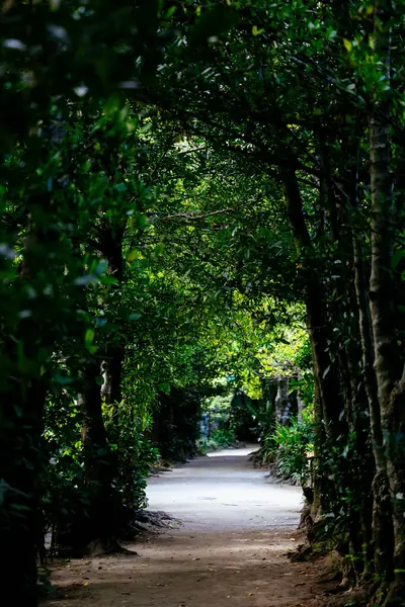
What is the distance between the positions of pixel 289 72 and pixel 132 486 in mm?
15039

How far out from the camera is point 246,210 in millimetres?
23328

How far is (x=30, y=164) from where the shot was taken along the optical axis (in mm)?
3562

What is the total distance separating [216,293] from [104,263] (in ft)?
34.7

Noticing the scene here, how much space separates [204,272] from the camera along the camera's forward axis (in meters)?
20.0

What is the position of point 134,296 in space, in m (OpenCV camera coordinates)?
(-1.08, -0.10, 22.23)

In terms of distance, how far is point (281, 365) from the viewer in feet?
166

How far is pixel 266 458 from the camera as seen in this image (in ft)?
233

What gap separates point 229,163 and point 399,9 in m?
13.3

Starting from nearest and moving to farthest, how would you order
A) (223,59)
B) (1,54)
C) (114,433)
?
(1,54) → (223,59) → (114,433)

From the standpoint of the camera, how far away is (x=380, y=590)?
37.1ft

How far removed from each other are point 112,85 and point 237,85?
9.22 metres

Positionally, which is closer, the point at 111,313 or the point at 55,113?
the point at 55,113

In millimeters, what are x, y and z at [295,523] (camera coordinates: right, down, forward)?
(1971, 4684, 30062)

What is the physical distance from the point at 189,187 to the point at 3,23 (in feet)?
78.5

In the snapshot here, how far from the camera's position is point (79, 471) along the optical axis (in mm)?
10711

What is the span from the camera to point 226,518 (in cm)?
3209

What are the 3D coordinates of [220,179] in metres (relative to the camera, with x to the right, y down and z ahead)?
(0.31, -2.16, 24.61)

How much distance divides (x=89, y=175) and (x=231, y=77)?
4.15 metres

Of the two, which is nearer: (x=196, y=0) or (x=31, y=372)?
(x=31, y=372)

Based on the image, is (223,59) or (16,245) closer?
(223,59)

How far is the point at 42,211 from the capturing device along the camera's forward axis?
3053 mm

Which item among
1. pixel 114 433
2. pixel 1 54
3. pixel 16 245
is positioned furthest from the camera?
pixel 114 433
